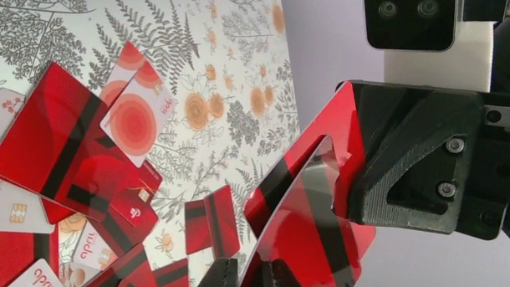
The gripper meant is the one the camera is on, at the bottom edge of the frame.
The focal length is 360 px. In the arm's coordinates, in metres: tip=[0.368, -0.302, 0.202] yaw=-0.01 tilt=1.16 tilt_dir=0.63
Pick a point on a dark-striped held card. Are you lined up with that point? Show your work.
Dark-striped held card: at (307, 232)
Where the gripper would land if it went straight down: (250, 277)
Gap right in the picture ≈ 0.025 m
Gap up in the picture ≈ 0.010 m
Picture right, in the arm's axes = (cos(yaw), sin(yaw)) = (cos(-0.01), sin(-0.01)) = (1.000, -0.010)
Picture up, in the arm's axes = (-sin(yaw), cos(yaw)) = (0.010, 1.000)
Move = gap right × picture right + gap up × picture up = 0.025 × (1.000, -0.010) + 0.010 × (0.010, 1.000) = (0.025, 0.010) m
Target = tip + move = (0.368, -0.302) + (0.025, 0.010) = (0.393, -0.292) m
Distance to move = √(0.025² + 0.010²) = 0.027 m
Lined up (within 0.02 m)? 0.027 ≥ 0.02, so no
